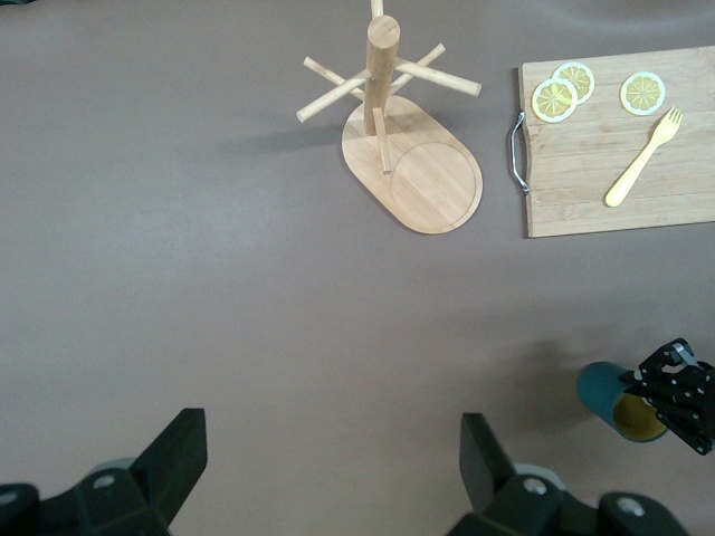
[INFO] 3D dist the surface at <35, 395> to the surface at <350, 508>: 50 centimeters
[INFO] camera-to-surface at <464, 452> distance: 15 centimeters
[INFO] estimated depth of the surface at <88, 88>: 60 centimeters
